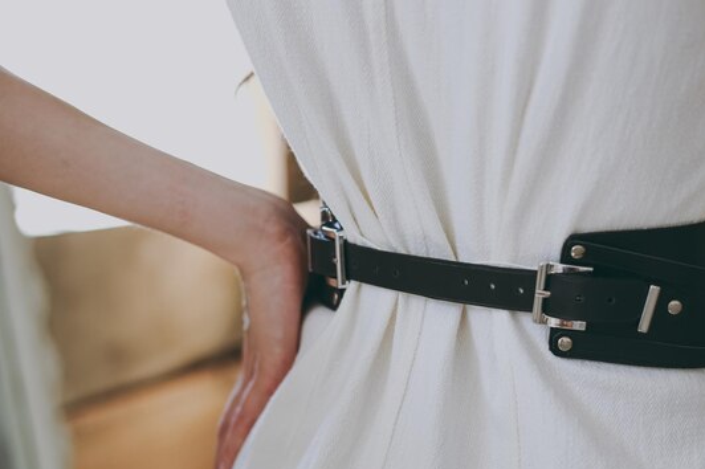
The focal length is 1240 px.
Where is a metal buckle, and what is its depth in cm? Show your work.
Location: (546, 294)
Endpoints: (553, 327), (554, 262)
Size in pixels = √((554 - 553)² + (327 - 262)²) = 65 px
True size ≈ 4.0 cm
Depth = focal length · true size / size in pixels = 1240 · 4.0 / 65 = 76.3 cm
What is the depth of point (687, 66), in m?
0.732
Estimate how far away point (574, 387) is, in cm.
76.6
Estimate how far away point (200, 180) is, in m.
0.893
